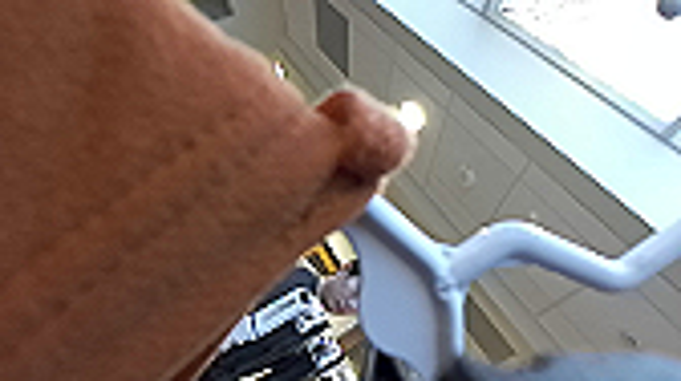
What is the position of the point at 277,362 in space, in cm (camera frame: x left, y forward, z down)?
(18.4, 115.2, 51.6)

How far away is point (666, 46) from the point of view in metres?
1.483

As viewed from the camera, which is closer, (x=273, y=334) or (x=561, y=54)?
(x=273, y=334)

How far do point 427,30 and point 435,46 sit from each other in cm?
14.4

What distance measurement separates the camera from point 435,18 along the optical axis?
2077 mm

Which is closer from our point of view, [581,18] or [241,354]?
[241,354]

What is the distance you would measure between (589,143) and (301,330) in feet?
4.830

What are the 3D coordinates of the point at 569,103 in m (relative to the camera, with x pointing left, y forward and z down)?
(-1.099, 1.699, -0.458)

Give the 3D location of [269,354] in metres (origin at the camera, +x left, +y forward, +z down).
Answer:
(0.190, 1.039, 0.442)

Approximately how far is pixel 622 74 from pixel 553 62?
29.6 centimetres

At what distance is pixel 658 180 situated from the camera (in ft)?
4.837

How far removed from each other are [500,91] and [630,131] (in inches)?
22.63

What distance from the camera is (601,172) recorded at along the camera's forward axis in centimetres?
151.7

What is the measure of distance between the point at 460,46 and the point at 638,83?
0.819 m

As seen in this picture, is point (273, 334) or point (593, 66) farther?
point (593, 66)

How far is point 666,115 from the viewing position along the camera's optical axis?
1562 mm

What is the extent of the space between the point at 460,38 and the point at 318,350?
1748 millimetres

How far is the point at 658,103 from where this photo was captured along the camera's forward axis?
1569 mm

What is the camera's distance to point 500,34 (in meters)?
1.972

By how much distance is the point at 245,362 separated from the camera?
3.423 ft

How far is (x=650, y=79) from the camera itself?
1563mm
